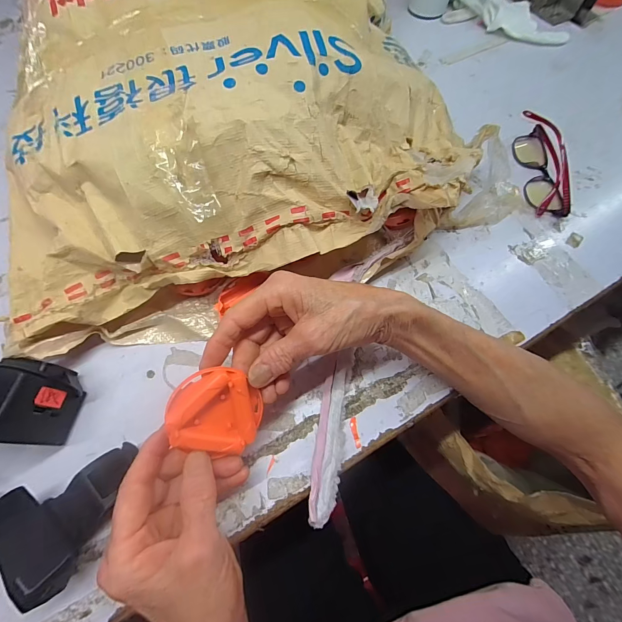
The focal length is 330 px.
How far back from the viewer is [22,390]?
0.768 ft

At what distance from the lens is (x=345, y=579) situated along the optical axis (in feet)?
1.541

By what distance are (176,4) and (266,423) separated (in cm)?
38.5

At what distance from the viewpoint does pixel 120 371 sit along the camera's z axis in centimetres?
30.1

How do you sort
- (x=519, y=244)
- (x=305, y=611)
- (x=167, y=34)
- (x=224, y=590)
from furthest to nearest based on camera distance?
(x=305, y=611), (x=519, y=244), (x=167, y=34), (x=224, y=590)

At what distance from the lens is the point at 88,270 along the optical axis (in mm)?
277

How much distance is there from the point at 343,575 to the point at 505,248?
0.471 meters

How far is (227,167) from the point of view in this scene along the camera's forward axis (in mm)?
252

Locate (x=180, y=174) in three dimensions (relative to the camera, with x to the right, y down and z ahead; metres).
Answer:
(-0.098, -0.104, 0.241)

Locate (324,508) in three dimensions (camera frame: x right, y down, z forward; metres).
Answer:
(0.010, 0.144, 0.253)

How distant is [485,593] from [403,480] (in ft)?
0.530

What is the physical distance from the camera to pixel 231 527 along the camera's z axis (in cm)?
25.7

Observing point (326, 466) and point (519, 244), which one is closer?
point (326, 466)

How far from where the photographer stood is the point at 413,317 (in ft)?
0.768

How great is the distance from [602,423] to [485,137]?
278 millimetres

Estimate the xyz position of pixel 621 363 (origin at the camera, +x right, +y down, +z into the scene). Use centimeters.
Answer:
(107.6, 17.7, 115.1)

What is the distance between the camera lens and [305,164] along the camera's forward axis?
0.260 metres

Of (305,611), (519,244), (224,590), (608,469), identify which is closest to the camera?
(224,590)

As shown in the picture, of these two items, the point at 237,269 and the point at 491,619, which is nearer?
the point at 237,269

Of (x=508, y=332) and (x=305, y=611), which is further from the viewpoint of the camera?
(x=305, y=611)

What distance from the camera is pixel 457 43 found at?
0.509m

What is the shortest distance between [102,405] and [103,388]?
1.5 cm

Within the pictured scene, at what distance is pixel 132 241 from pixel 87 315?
2.94 inches
